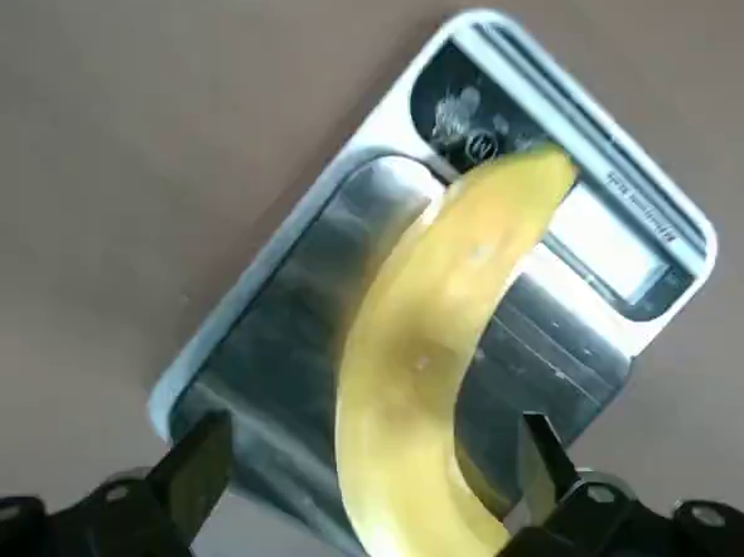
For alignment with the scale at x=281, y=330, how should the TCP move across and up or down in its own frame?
38 millimetres to the left; 21 millimetres up
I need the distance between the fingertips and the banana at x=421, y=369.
21 millimetres
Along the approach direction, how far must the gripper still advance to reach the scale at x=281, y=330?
29 millimetres
